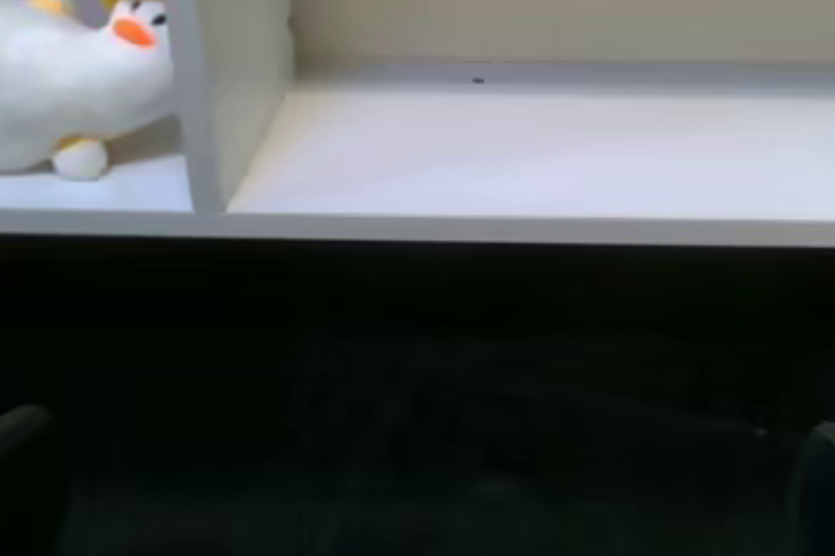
### Would a rightward sideways sweep of the gripper, in the camera's view, be the direction that could clip the white duck plush?
A. no B. yes
A. no

### Swinging the camera left or right would put the white duck plush farther from the centre of view. Which is it?
A. left B. right
B. right

